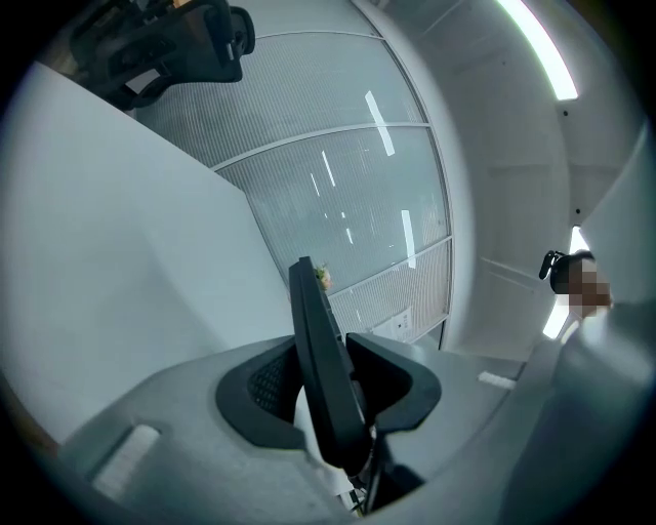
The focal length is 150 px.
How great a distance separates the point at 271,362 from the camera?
0.068 m

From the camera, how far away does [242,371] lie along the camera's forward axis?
5.7cm

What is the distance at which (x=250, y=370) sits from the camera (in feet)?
0.191

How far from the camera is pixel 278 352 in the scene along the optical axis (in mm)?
77
